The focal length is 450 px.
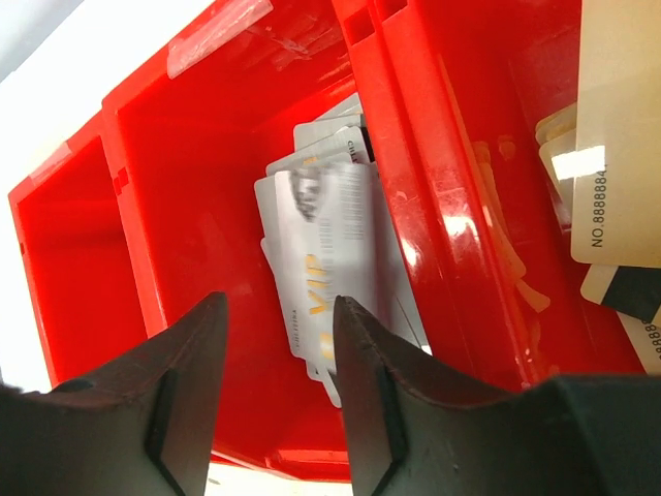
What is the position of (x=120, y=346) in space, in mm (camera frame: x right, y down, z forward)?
(-130, 61, 265)

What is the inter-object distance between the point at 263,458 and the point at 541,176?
0.151 metres

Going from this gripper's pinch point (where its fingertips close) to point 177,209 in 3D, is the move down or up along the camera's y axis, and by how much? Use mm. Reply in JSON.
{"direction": "up", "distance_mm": 34}

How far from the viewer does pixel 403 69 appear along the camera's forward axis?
104 mm

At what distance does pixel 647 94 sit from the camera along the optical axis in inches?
4.99

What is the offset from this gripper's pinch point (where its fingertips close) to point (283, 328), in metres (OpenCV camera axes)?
(-0.005, 0.020, 0.062)

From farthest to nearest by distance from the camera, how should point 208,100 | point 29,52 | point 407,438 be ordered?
1. point 29,52
2. point 208,100
3. point 407,438

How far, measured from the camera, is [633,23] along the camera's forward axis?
12.5 centimetres

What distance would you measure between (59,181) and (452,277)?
205 mm

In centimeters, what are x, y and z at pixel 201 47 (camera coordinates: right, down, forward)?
(-4.1, -6.4, 13.9)

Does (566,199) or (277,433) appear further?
(277,433)

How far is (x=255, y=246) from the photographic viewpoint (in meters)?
0.206

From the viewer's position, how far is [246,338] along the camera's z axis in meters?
0.192

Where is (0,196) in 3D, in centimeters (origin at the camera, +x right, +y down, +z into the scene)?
(-35.2, -5.5, 44.3)

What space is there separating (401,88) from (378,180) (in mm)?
73

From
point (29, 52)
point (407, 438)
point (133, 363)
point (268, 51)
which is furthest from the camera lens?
point (29, 52)

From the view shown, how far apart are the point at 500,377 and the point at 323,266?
101mm

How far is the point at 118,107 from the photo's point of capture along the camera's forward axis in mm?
163

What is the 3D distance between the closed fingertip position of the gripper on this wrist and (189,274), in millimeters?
50

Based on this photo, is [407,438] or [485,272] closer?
[407,438]

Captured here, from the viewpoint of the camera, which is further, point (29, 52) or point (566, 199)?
point (29, 52)

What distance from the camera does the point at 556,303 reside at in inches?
5.67

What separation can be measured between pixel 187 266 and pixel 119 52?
0.202 metres

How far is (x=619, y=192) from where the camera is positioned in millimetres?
134

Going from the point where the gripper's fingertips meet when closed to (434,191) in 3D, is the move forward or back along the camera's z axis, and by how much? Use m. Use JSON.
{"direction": "back", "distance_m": 0.044}

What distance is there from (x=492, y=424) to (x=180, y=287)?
148 millimetres

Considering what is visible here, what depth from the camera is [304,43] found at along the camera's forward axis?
0.158 meters
